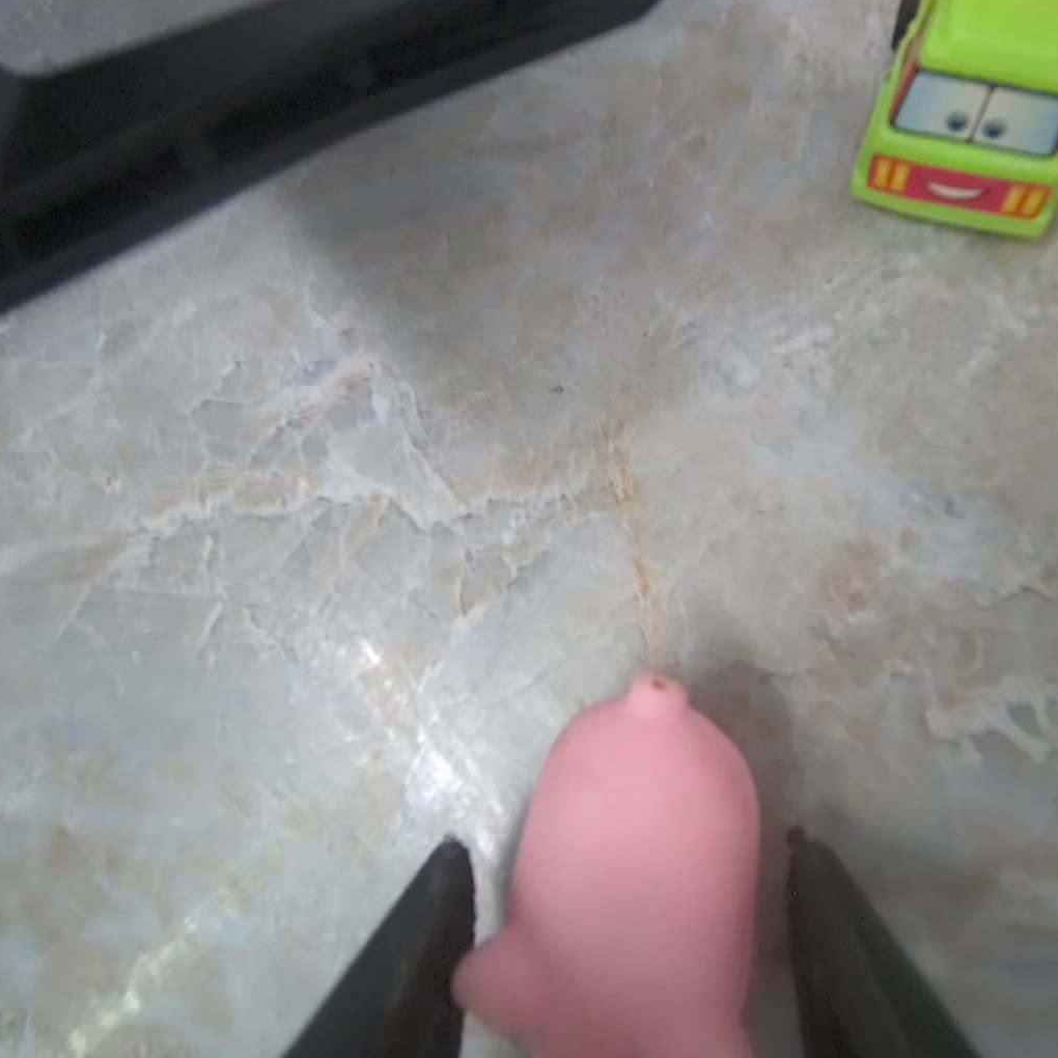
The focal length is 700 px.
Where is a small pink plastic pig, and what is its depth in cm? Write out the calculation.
Position in the image: (610, 975)
Opposite edges: (513, 887), (755, 896)
Span in pixels = sqrt((755 - 513)^2 + (896 - 887)^2) = 242 px
Actual span ≈ 2.9 cm
Depth = focal length * actual span / span in pixels = 700 * 2.9 / 242 = 8.4 cm
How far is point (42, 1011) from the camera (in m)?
0.115
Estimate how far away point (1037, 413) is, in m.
0.106
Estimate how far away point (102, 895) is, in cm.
11.7
